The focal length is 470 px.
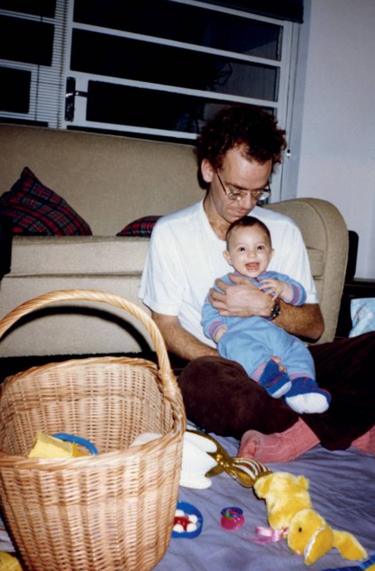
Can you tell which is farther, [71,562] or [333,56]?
[333,56]

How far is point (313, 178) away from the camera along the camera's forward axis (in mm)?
3563

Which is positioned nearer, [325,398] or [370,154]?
[325,398]

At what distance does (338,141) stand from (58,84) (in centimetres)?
206

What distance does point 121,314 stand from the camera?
1.80 m

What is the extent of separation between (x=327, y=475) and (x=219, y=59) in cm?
335

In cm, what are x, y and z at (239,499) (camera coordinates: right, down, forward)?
(11, 46, 101)

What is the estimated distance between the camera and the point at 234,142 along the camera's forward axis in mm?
1412

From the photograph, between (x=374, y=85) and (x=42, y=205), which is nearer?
(x=42, y=205)

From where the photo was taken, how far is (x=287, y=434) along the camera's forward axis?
45.3 inches

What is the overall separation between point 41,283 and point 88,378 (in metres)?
0.79

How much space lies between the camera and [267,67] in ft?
12.3

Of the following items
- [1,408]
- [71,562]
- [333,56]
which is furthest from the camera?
[333,56]

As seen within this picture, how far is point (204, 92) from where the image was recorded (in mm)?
3540

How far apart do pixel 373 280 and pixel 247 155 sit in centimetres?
167

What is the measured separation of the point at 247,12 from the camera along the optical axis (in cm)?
350

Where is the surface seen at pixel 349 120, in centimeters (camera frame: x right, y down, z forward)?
(122, -125, 360)

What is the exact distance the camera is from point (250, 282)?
4.71 ft

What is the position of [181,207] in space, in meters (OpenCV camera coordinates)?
(-0.03, -0.42, 2.52)

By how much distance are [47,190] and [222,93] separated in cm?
211

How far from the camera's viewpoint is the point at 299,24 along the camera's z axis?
3592 mm

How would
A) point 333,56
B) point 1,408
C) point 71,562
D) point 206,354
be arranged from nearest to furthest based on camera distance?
point 71,562 < point 1,408 < point 206,354 < point 333,56

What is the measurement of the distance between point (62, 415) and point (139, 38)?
3050 millimetres
